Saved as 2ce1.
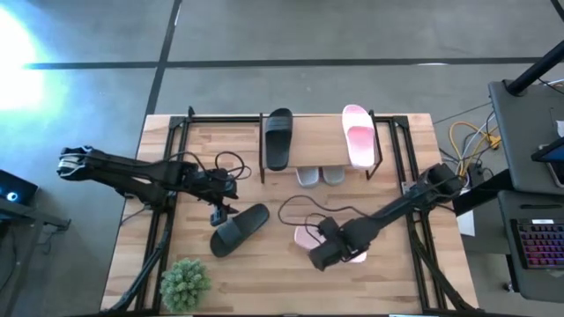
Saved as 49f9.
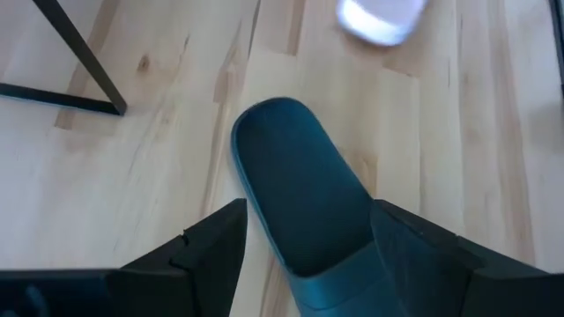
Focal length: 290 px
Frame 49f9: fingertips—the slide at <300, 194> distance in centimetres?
10.3cm.
